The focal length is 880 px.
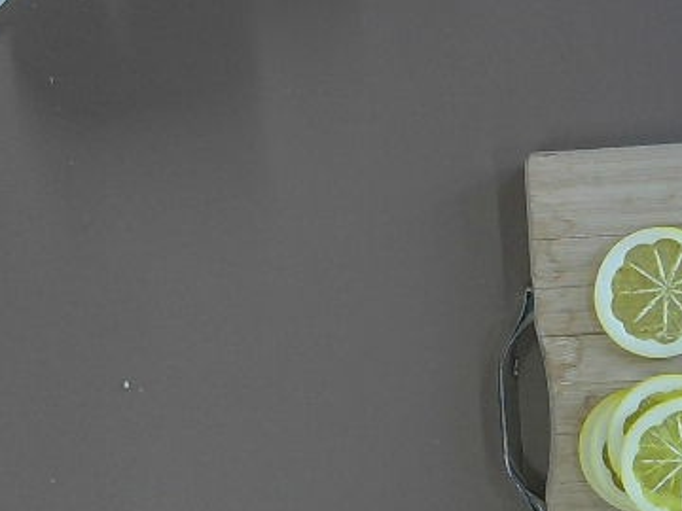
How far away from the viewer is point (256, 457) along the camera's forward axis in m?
0.420

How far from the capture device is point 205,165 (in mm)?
435

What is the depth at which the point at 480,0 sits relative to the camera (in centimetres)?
42.2

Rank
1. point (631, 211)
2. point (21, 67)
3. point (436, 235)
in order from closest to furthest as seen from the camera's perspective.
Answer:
point (631, 211), point (436, 235), point (21, 67)

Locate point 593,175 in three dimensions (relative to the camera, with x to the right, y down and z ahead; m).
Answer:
(0.115, -0.037, 0.393)

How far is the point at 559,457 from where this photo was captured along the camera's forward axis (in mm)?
387

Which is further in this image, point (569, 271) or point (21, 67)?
point (21, 67)

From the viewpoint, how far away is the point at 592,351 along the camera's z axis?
387 mm

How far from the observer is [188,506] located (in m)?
0.423

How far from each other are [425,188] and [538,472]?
144mm

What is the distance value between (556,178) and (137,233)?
0.201m

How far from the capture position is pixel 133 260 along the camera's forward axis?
0.436 m

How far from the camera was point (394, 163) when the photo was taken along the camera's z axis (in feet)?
1.384

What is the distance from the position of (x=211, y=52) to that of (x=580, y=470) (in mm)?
264

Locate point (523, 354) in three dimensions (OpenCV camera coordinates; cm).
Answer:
(8.5, 4.7, 40.5)

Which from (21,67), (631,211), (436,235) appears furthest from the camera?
(21,67)

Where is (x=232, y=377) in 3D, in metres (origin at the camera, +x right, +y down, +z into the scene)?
(-0.052, 0.058, 0.425)

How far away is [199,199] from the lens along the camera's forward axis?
0.434 metres

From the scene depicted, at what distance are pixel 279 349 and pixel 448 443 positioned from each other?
92mm

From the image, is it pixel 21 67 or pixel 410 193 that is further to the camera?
pixel 21 67

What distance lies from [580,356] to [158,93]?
237 mm

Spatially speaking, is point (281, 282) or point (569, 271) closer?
point (569, 271)

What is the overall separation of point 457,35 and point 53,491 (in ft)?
0.957
